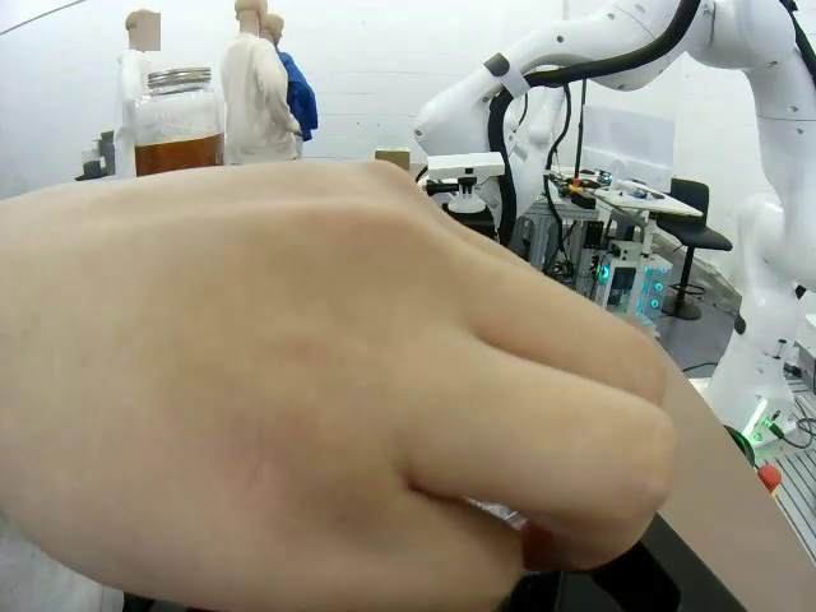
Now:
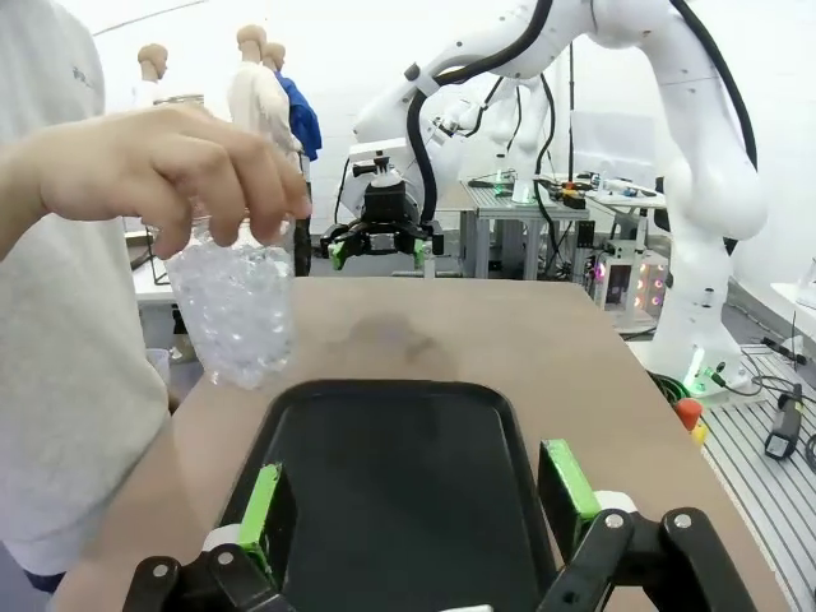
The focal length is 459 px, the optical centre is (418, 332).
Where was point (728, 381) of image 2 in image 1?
[783, 431]
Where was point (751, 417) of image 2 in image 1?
[801, 467]
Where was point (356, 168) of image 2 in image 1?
[431, 186]
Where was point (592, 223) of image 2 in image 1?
[600, 224]
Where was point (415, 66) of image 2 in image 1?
[500, 59]
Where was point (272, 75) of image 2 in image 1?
[272, 49]
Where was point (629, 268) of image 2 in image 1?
[633, 271]
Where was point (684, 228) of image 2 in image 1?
[758, 271]
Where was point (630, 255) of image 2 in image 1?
[635, 258]
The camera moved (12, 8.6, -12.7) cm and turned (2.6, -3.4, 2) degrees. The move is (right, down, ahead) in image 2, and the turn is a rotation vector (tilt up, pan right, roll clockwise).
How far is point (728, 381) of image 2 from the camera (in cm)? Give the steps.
In image 1: (783, 431)
Lens distortion: too large to triangulate
Depth: about 71.0 cm
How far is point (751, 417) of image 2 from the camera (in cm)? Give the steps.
In image 1: (801, 467)
Lens distortion: too large to triangulate
Depth: about 63.9 cm
